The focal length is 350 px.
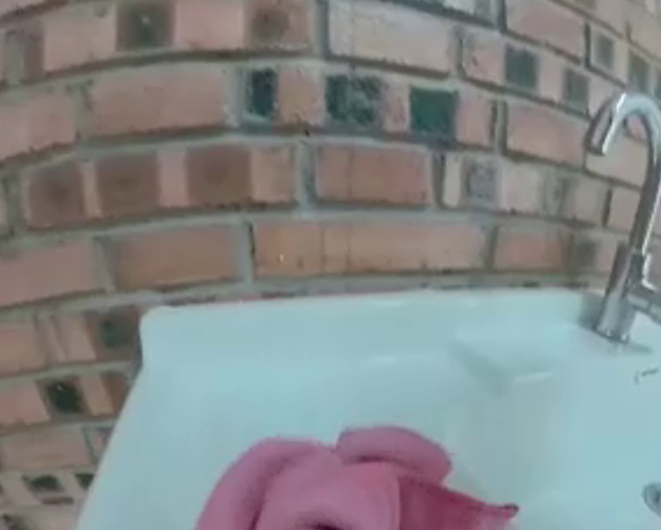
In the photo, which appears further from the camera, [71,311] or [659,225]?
[659,225]

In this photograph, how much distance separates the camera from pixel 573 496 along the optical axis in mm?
249

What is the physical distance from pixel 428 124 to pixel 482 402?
0.252 metres

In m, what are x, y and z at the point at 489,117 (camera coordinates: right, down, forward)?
(0.150, -0.152, 0.336)

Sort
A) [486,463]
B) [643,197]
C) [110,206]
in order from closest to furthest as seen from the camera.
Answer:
[486,463]
[110,206]
[643,197]

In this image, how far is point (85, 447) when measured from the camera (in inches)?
11.98

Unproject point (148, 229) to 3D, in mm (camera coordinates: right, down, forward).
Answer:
(-151, -35, 291)

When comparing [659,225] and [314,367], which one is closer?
[314,367]

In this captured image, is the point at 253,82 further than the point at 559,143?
No

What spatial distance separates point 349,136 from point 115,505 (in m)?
0.312

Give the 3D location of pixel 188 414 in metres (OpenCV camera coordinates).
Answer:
(-0.105, 0.102, 0.228)

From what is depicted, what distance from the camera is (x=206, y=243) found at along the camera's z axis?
0.998 feet

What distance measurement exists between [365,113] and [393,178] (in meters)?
0.062

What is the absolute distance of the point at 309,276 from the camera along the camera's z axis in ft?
1.082

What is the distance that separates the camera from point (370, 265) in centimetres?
34.1

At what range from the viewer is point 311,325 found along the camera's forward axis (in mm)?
316

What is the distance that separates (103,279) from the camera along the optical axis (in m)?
0.288

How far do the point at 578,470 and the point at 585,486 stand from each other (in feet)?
0.070

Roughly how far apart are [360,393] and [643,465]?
35.0 centimetres

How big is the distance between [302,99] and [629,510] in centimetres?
50.3

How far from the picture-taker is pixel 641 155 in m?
0.389

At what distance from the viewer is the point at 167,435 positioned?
0.200 meters

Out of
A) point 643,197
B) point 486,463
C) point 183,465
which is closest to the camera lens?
point 183,465
